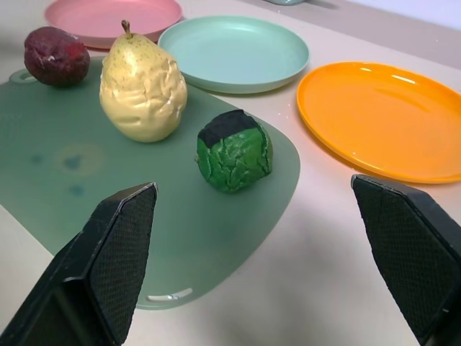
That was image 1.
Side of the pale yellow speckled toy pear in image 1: left.
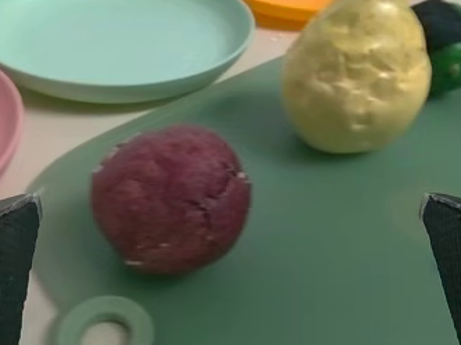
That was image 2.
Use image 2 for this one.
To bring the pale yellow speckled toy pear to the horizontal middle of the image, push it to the left.
